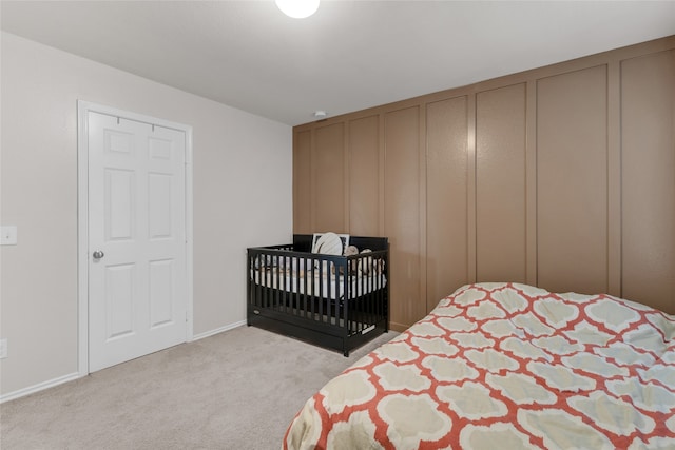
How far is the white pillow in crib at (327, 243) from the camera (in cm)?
349.0
